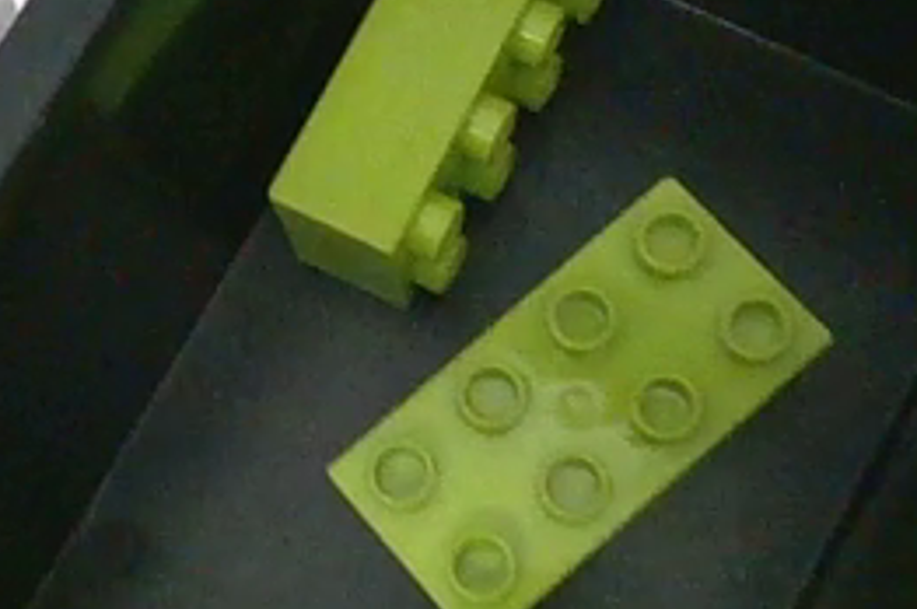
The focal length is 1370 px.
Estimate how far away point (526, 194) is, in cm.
21.3
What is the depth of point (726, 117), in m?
0.211
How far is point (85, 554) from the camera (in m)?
0.211
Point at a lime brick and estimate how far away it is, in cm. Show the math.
Position in the image: (663, 337)
Edge pixels: (403, 560), (752, 258)
Size in the image = √((752 - 403)² + (560 - 258)²) = 462 px
Actual size ≈ 6.2 cm
Distance = focal length · actual size / size in the image = 1370 · 6.2 / 462 = 18.4 cm
